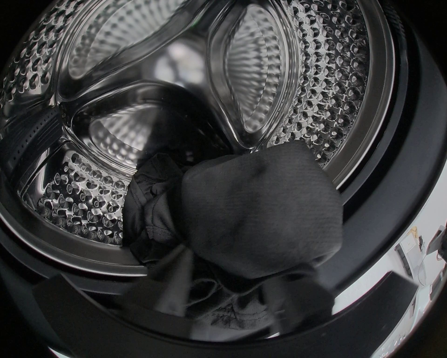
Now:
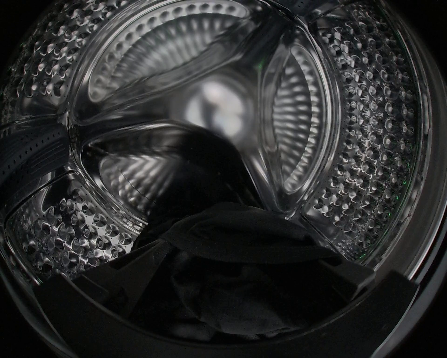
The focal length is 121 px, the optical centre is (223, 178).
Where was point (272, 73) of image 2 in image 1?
[224, 31]
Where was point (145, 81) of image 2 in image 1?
[119, 55]
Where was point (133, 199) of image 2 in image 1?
[121, 150]
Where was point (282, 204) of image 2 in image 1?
[245, 142]
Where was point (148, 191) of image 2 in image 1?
[133, 141]
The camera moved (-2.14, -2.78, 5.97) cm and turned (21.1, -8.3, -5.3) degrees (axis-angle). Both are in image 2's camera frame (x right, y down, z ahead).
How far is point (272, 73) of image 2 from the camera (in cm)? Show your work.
In image 1: (224, 31)
Lens distortion: too large to triangulate
Estimated depth ≈ 11.6 cm
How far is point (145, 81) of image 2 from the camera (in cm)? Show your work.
In image 1: (119, 55)
Lens distortion: too large to triangulate
Estimated depth ≈ 10.4 cm
